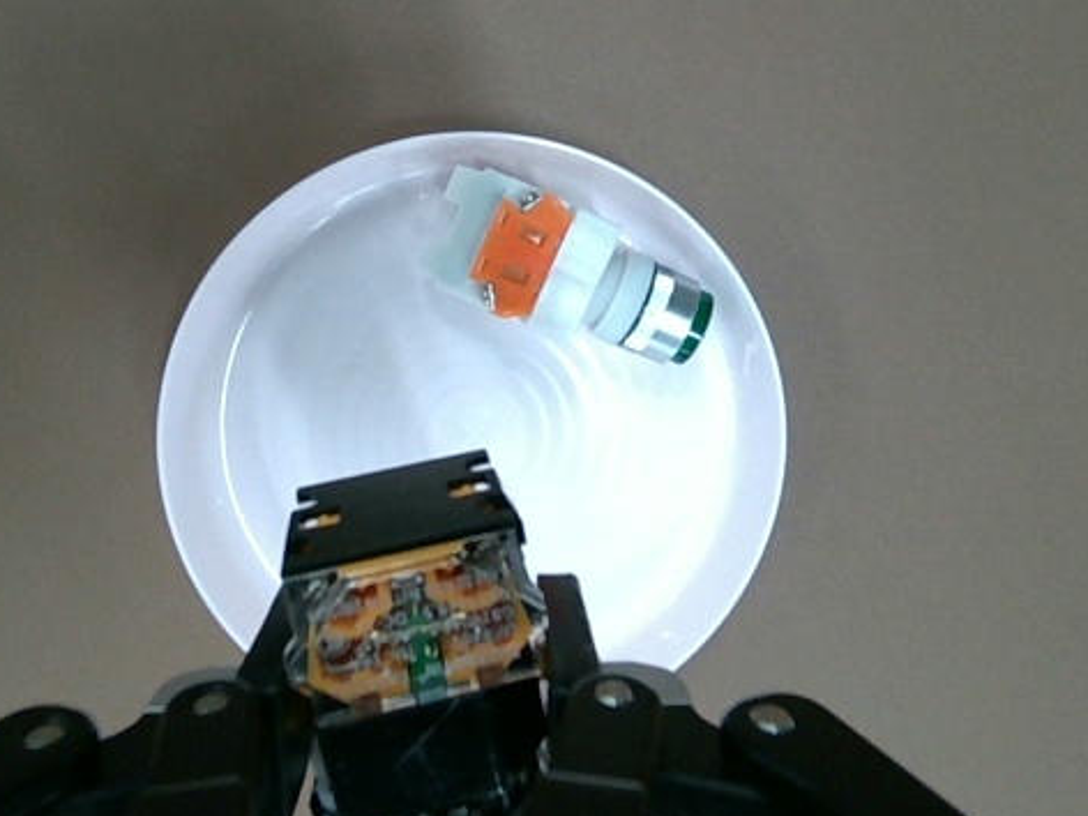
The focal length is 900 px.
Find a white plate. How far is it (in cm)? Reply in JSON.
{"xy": [323, 363], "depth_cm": 27.2}
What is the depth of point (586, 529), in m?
0.280
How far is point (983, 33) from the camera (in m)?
0.271
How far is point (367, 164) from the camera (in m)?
0.256
